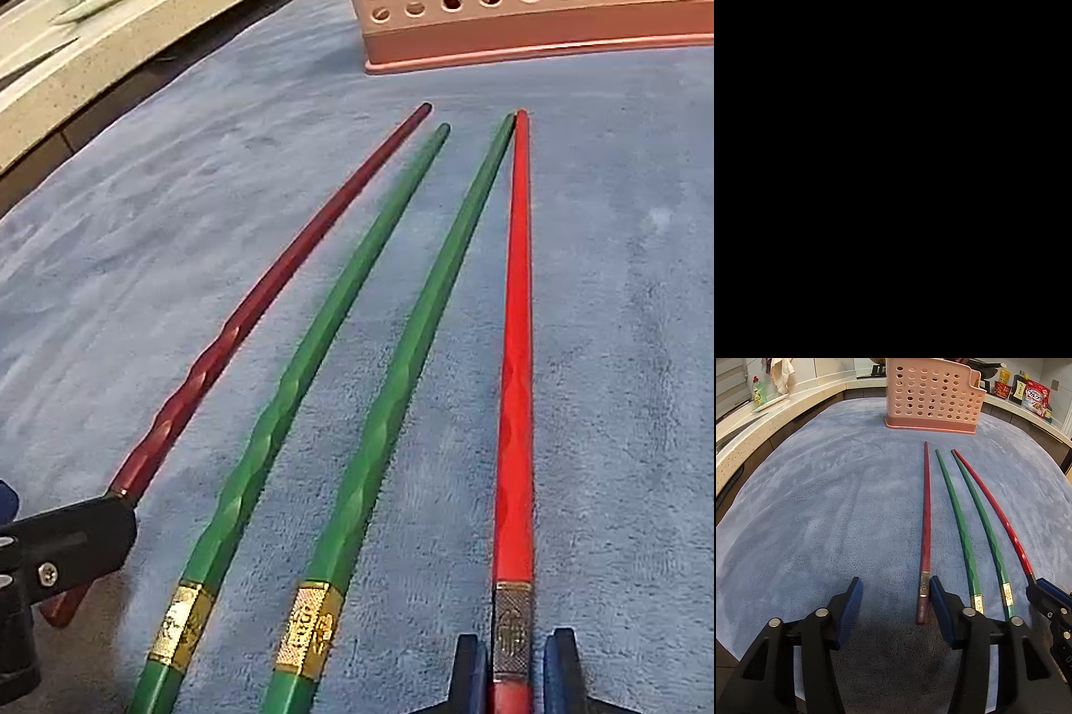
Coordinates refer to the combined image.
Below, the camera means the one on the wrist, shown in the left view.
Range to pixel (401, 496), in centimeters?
about 15.0 centimeters
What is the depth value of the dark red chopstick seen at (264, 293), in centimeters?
about 22.3 centimeters
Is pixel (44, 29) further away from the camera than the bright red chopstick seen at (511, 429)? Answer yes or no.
yes
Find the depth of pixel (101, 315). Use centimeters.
about 26.0 centimeters
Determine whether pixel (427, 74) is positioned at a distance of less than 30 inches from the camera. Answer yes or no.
yes
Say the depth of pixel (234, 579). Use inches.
about 5.9 inches
